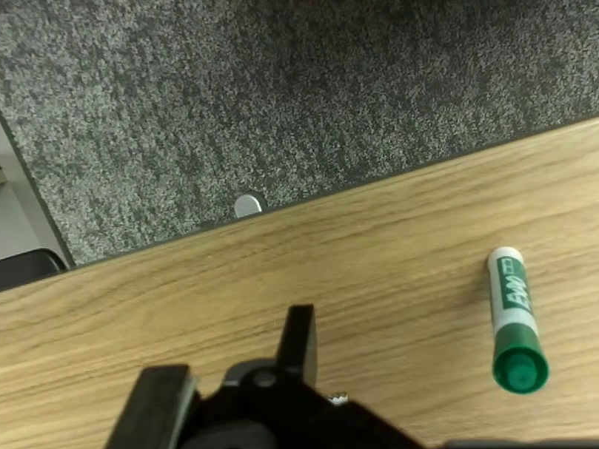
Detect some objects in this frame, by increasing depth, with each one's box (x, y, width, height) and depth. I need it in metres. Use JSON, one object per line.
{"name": "green dry-erase marker", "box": [487, 247, 62, 147], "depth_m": 0.187}
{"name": "white object", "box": [234, 194, 29, 24], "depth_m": 1.142}

